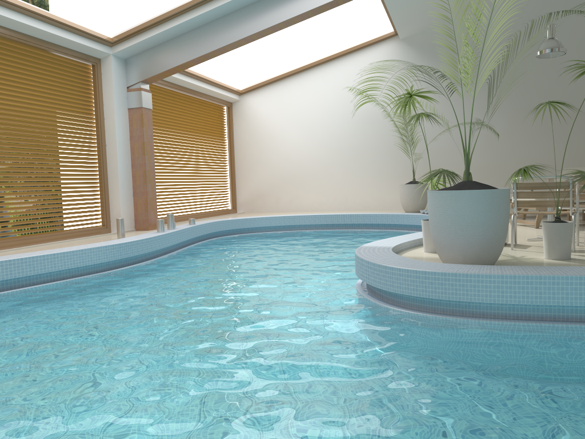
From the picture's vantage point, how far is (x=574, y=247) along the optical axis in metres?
4.83

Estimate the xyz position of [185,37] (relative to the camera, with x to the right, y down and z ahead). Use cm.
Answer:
(-181, -309, 860)

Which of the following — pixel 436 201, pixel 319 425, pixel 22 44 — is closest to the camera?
pixel 319 425

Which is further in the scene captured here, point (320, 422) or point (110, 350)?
point (110, 350)

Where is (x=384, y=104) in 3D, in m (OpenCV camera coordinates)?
(2.28, -2.83, 12.52)

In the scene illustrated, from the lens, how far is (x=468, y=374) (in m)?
2.58

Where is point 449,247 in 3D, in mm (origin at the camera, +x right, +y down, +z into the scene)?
(1270, 229, 4103)

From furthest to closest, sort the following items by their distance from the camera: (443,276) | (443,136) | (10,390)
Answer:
(443,136), (443,276), (10,390)

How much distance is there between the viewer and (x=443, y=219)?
408 centimetres

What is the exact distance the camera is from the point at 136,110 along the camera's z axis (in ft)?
29.5

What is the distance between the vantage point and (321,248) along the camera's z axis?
25.3 ft

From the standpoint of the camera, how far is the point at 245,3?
8119 mm

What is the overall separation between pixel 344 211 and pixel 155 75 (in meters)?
6.07

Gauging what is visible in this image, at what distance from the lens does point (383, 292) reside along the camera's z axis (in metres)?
4.25

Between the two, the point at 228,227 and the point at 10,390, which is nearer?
the point at 10,390

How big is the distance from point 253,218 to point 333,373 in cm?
799

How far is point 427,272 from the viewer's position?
3.69 m

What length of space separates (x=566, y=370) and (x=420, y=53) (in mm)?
10826

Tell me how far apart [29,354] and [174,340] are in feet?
2.88

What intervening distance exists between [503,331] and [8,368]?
3023mm

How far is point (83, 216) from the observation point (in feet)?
28.4

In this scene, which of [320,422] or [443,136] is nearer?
[320,422]

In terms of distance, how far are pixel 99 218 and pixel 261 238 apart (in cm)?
292
